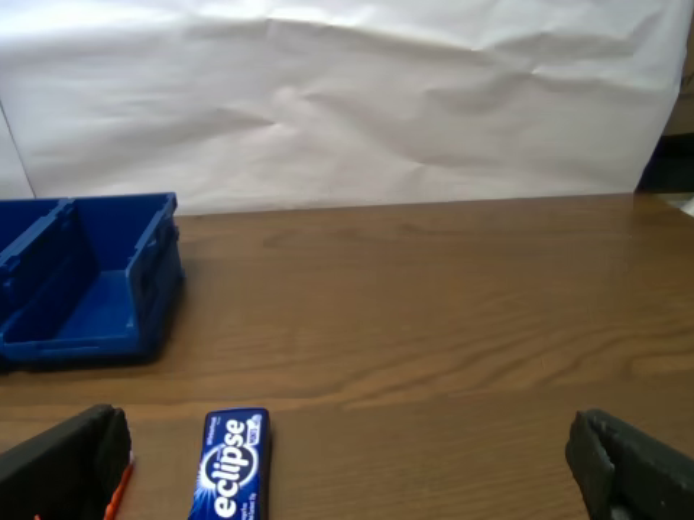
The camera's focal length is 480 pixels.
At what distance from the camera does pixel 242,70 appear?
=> 52.8 centimetres
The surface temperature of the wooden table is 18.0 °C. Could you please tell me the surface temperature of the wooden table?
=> 18.0 °C
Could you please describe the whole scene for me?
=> A wooden table stands in front of a wrinkled white sheet, with a blue plastic bin on the left and a blue Eclipse pack near the bottom. Dark gripper fingers show at the lower left and lower right, and part of something red or orange is visible beside the left one.
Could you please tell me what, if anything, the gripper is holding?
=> The gripper doesn't appear to be holding anything between its fingers.
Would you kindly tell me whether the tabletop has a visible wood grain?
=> Yes, it does.
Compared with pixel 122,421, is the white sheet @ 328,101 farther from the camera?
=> yes
